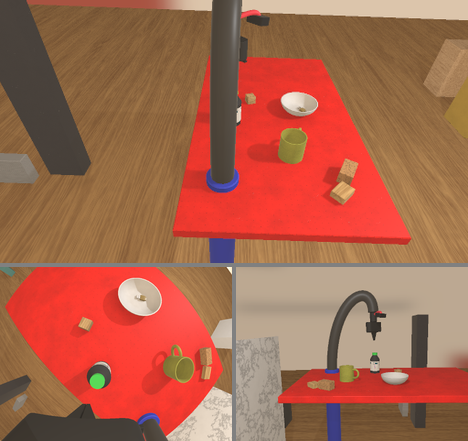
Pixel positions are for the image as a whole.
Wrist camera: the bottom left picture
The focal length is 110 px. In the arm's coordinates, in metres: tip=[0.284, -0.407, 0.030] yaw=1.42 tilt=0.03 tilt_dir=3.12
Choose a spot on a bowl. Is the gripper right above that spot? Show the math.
Bowl: at (140, 289)
Going straight down, the gripper lands at: (93, 387)
Error right in the image ≈ 0.139 m
Error up in the image ≈ 0.275 m
Image right, in the arm's axes = (cos(yaw), sin(yaw)) = (cos(1.42), sin(1.42)) = (0.150, 0.989)
Image up, in the arm's axes = (-sin(yaw), cos(yaw)) = (-0.989, 0.150)
Move = error right × image right + error up × image up = 0.139 × (0.150, 0.989) + 0.275 × (-0.989, 0.150) = (-0.251, 0.179) m
Target = tip + move = (0.284, -0.407) + (-0.251, 0.179) = (0.033, -0.228) m
Distance to move = √((-0.251)² + 0.179²) = 0.308 m
Lined up (within 0.02 m)? 0.308 ≥ 0.02, so no
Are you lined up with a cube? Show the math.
Cube: at (85, 324)
Going straight down, the gripper lands at: (93, 387)
Error right in the image ≈ -0.029 m
Error up in the image ≈ 0.146 m
Image right, in the arm's axes = (cos(yaw), sin(yaw)) = (cos(1.42), sin(1.42)) = (0.150, 0.989)
Image up, in the arm's axes = (-sin(yaw), cos(yaw)) = (-0.989, 0.150)
Move = error right × image right + error up × image up = -0.029 × (0.150, 0.989) + 0.146 × (-0.989, 0.150) = (-0.149, -0.007) m
Target = tip + move = (0.284, -0.407) + (-0.149, -0.007) = (0.135, -0.414) m
Distance to move = √((-0.149)² + (-0.007)²) = 0.149 m
Lined up (within 0.02 m)? 0.149 ≥ 0.02, so no
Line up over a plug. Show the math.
Plug: at (141, 297)
Going straight down, the gripper lands at: (93, 387)
Error right in the image ≈ 0.140 m
Error up in the image ≈ 0.241 m
Image right, in the arm's axes = (cos(yaw), sin(yaw)) = (cos(1.42), sin(1.42)) = (0.150, 0.989)
Image up, in the arm's axes = (-sin(yaw), cos(yaw)) = (-0.989, 0.150)
Move = error right × image right + error up × image up = 0.140 × (0.150, 0.989) + 0.241 × (-0.989, 0.150) = (-0.217, 0.175) m
Target = tip + move = (0.284, -0.407) + (-0.217, 0.175) = (0.067, -0.232) m
Distance to move = √((-0.217)² + 0.175²) = 0.279 m
Lined up before moving (within 0.02 m)? 0.279 ≥ 0.02, so no
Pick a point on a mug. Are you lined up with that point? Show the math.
Mug: at (182, 367)
Going straight down, the gripper lands at: (93, 387)
Error right in the image ≈ 0.284 m
Error up in the image ≈ 0.014 m
Image right, in the arm's axes = (cos(yaw), sin(yaw)) = (cos(1.42), sin(1.42)) = (0.150, 0.989)
Image up, in the arm's axes = (-sin(yaw), cos(yaw)) = (-0.989, 0.150)
Move = error right × image right + error up × image up = 0.284 × (0.150, 0.989) + 0.014 × (-0.989, 0.150) = (0.029, 0.283) m
Target = tip + move = (0.284, -0.407) + (0.029, 0.283) = (0.313, -0.124) m
Distance to move = √(0.029² + 0.283²) = 0.284 m
Lined up (within 0.02 m)? 0.284 ≥ 0.02, so no
